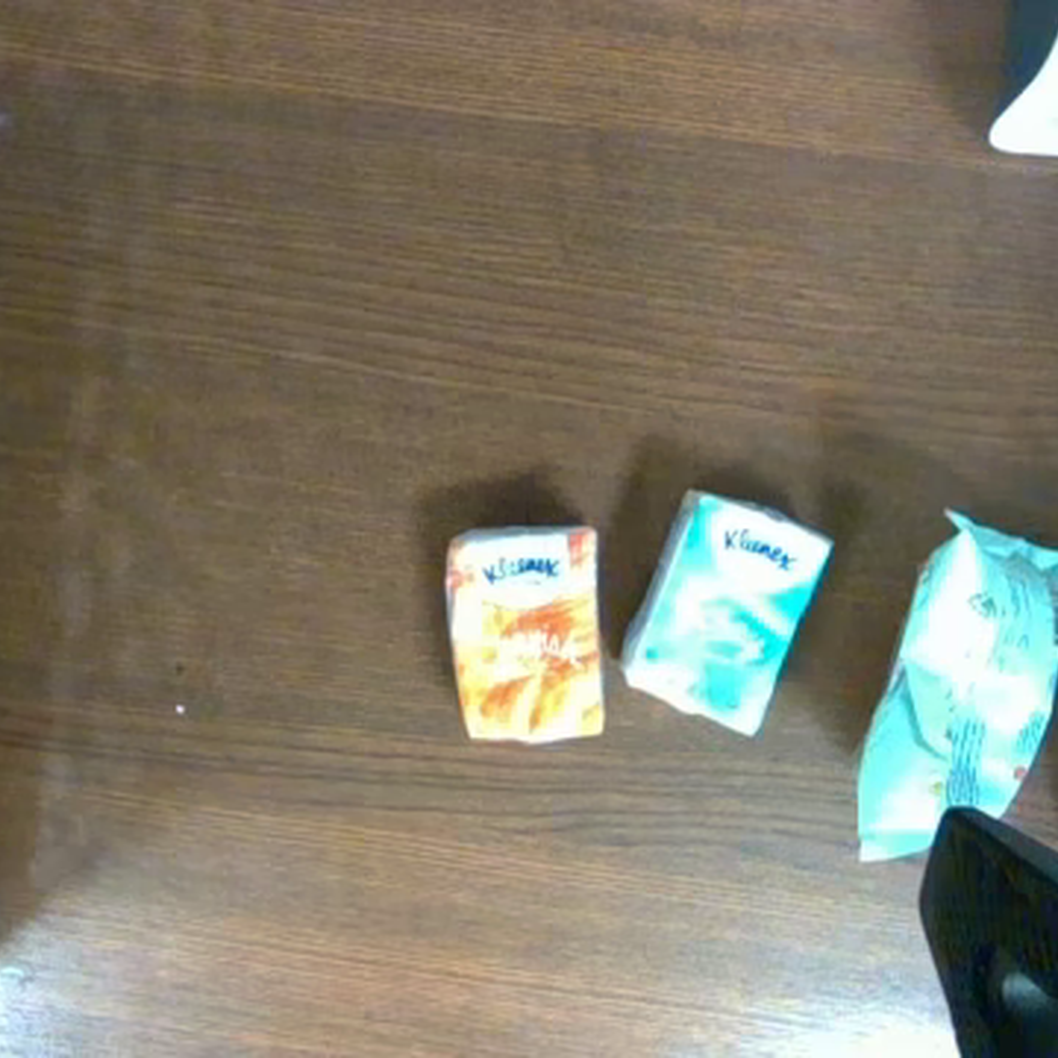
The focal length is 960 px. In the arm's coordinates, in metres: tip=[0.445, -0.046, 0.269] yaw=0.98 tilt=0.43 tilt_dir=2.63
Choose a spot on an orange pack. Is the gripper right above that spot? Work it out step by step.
Orange pack: pixel (521, 571)
Spot straight below the gripper: (486, 608)
Gap right in the picture ~ 0.012 m
Gap up in the picture ~ 0.014 m
Picture right, in the arm's axes = (cos(yaw), sin(yaw)) = (cos(0.98), sin(0.98)) = (0.557, 0.830)
Picture up, in the arm's axes = (-sin(yaw), cos(yaw)) = (-0.830, 0.557)
Move = gap right * picture right + gap up * picture up = 0.012 * (0.557, 0.830) + 0.014 * (-0.830, 0.557) = (-0.005, 0.018) m
Goal = tip + move = (0.445, -0.046) + (-0.005, 0.018) = (0.440, -0.028) m
Distance to move = sqrt((-0.005)**2 + 0.018**2) = 0.019 m
Lined up (within 0.02 m)? 0.019 < 0.02, so yes
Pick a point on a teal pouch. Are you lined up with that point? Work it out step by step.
Teal pouch: pixel (965, 709)
Spot straight below the gripper: (486, 608)
Gap right in the picture ~ 0.164 m
Gap up in the picture ~ -0.031 m
Picture right, in the arm's axes = (cos(yaw), sin(yaw)) = (cos(0.98), sin(0.98)) = (0.557, 0.830)
Picture up, in the arm's axes = (-sin(yaw), cos(yaw)) = (-0.830, 0.557)
Move = gap right * picture right + gap up * picture up = 0.164 * (0.557, 0.830) + (-0.031) * (-0.830, 0.557) = (0.117, 0.119) m
Goal = tip + move = (0.445, -0.046) + (0.117, 0.119) = (0.562, 0.073) m
Distance to move = sqrt(0.117**2 + 0.119**2) = 0.167 m
Lined up (within 0.02 m)? 0.167 >= 0.02, so no
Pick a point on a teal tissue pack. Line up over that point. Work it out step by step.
Teal tissue pack: pixel (742, 559)
Spot straight below the gripper: (486, 608)
Gap right in the picture ~ 0.090 m
Gap up in the picture ~ 0.020 m
Picture right, in the arm's axes = (cos(yaw), sin(yaw)) = (cos(0.98), sin(0.98)) = (0.557, 0.830)
Picture up, in the arm's axes = (-sin(yaw), cos(yaw)) = (-0.830, 0.557)
Move = gap right * picture right + gap up * picture up = 0.090 * (0.557, 0.830) + 0.020 * (-0.830, 0.557) = (0.034, 0.086) m
Goal = tip + move = (0.445, -0.046) + (0.034, 0.086) = (0.479, 0.040) m
Distance to move = sqrt(0.034**2 + 0.086**2) = 0.092 m
Lined up already (within 0.02 m)? 0.092 >= 0.02, so no
